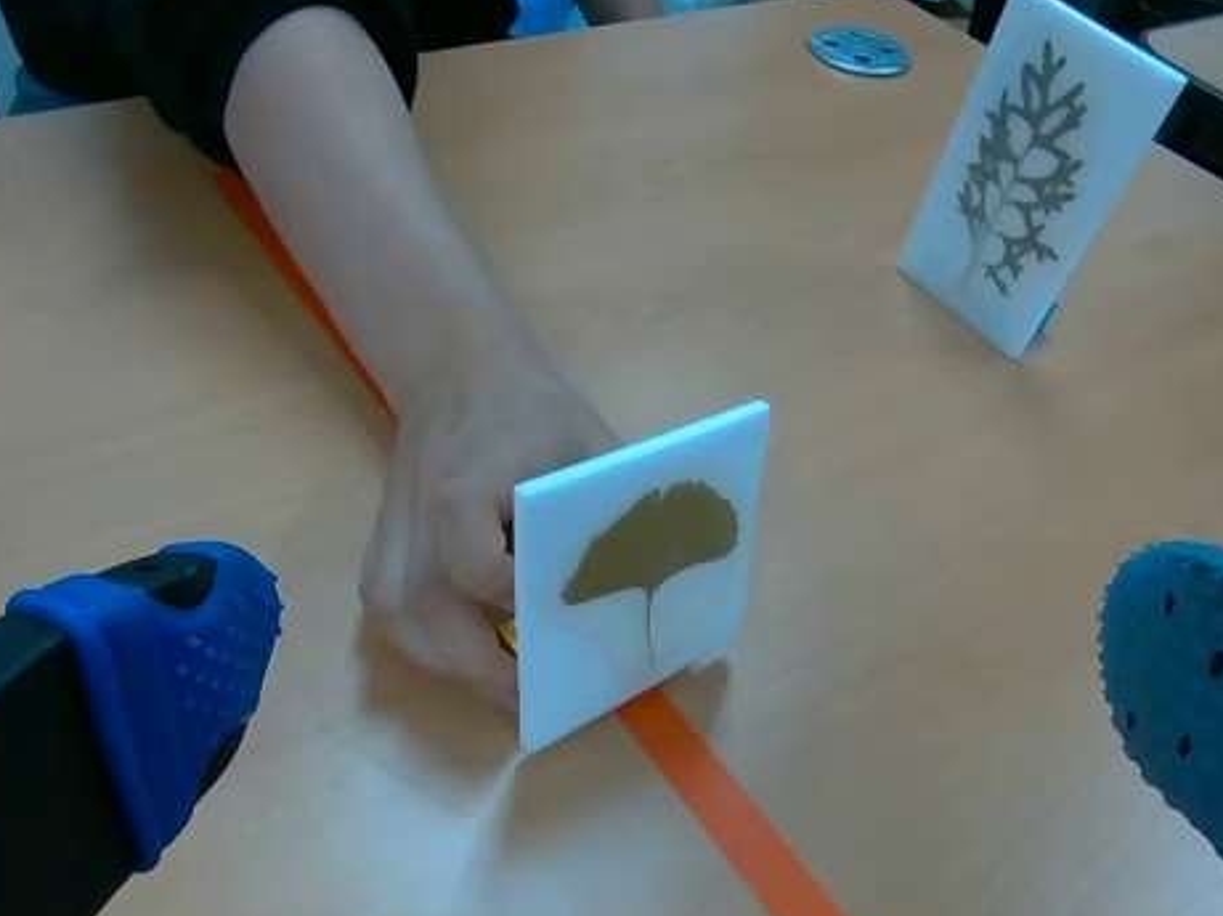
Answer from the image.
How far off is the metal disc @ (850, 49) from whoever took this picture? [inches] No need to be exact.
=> 28 inches
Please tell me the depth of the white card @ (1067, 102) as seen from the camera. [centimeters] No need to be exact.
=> 45 centimeters
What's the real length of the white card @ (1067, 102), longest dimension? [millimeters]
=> 141 millimeters
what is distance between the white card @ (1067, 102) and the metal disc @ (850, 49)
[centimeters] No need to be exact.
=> 31 centimeters
